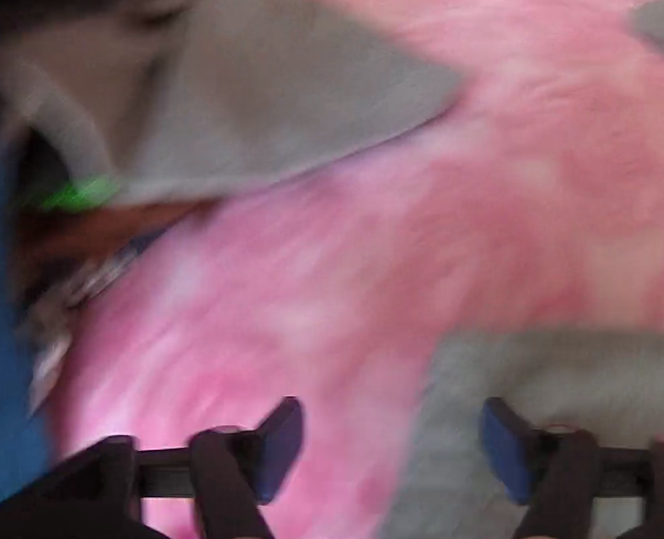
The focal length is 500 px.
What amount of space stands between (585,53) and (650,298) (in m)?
0.214

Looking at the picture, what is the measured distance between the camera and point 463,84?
0.309 meters

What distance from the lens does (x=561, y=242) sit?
22.2cm

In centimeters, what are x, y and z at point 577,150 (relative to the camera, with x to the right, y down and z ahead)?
(13.9, -7.0, 25.6)

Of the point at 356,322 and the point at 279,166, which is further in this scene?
the point at 279,166

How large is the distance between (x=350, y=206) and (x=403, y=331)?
81 mm

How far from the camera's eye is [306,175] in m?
0.280

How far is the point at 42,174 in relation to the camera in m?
0.206

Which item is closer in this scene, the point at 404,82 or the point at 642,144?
the point at 642,144

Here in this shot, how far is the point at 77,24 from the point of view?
202mm

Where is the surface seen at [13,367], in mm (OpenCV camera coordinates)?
(-134, 39, 174)

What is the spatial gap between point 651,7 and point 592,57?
0.408 feet

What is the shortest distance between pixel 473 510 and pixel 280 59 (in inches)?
11.14

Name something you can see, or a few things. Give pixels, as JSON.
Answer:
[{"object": "grey pants", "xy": [642, 410]}]

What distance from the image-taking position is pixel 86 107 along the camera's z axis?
0.200 metres

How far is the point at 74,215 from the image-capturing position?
0.760ft

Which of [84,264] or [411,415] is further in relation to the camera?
[84,264]

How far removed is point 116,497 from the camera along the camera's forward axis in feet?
0.241
